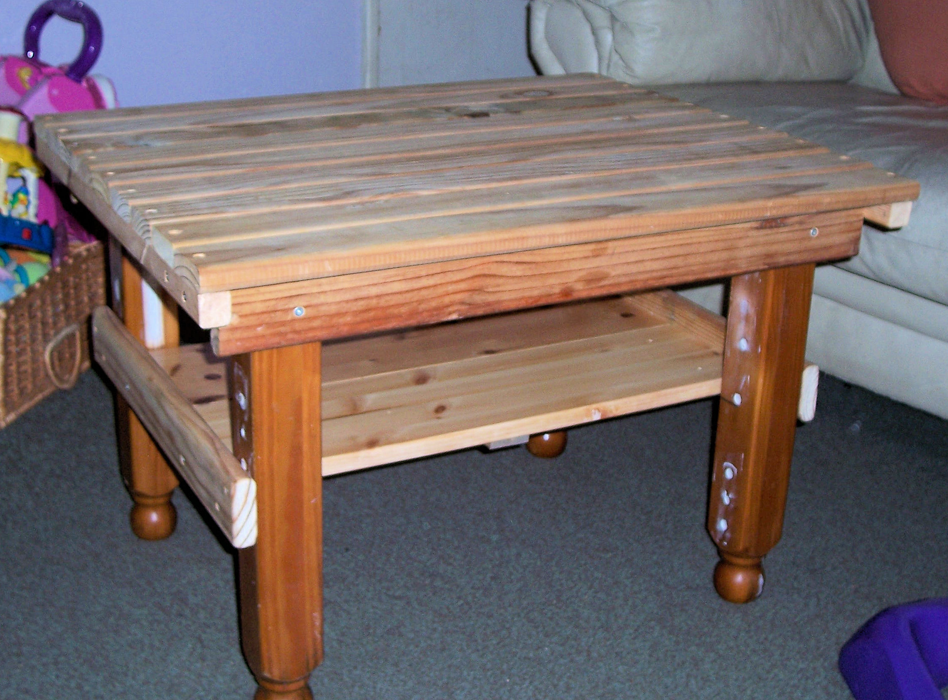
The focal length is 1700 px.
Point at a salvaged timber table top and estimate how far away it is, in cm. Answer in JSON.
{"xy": [448, 201], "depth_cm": 170.7}
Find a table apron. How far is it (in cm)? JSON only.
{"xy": [524, 280], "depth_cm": 169.5}
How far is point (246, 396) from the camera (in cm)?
165.0
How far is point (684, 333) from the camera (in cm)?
209.1
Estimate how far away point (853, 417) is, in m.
2.533
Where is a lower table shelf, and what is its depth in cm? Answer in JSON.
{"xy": [433, 386], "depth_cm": 193.2}
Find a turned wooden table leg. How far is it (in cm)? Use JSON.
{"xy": [756, 423], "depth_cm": 194.5}
